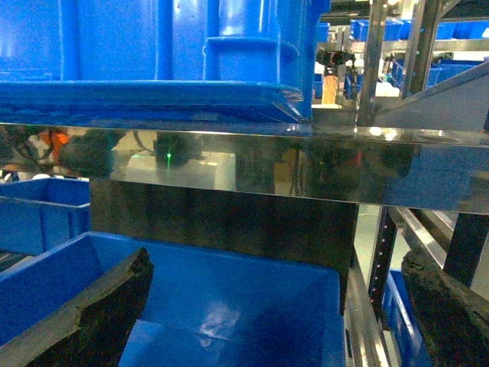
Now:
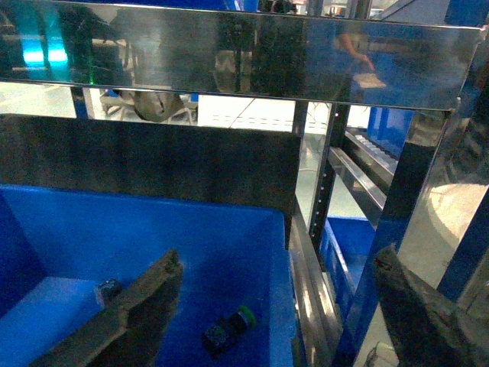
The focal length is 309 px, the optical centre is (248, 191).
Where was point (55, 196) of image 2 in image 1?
[132, 245]
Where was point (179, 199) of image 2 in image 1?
[238, 254]
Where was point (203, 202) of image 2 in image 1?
[260, 258]
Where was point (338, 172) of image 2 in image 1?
[399, 226]
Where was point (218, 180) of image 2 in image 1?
[274, 237]
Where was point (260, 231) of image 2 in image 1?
[315, 290]
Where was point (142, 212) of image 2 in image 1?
[204, 264]
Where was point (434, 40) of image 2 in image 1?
[467, 159]
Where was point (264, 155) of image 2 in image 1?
[320, 215]
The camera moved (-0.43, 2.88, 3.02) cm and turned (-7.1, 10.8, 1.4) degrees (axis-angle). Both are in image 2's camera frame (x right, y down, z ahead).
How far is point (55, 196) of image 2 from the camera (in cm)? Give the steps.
Same point in image 1: (132, 245)
Lens distortion: small
Without the rotation = (132, 245) rotated by (7.1, -10.8, -1.4) degrees = (63, 213)
Parallax in y = 213 − 196 = 17 px
Pixels from centre = 213 − 191 = 22 px
Depth = (focal length × move down − pixels from centre × move ahead) ÷ parallax = (309 × 2.88 − 22 × 3.02) ÷ 17 = (889.92 − 66.44) ÷ 17 = 823.48 ÷ 17 = 48.4 cm
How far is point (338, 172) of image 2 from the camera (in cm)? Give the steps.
Same point in image 1: (399, 226)
Lens distortion: small
Without the rotation = (399, 226) rotated by (7.1, -10.8, -1.4) degrees = (332, 184)
Parallax in y = 184 − 172 = 12 px
Pixels from centre = 184 − 191 = -7 px
Depth = (focal length × move down − pixels from centre × move ahead) ÷ parallax = (309 × 2.88 − (-7) × 3.02) ÷ 12 = (889.92 − (-21.14)) ÷ 12 = 911.06 ÷ 12 = 75.9 cm
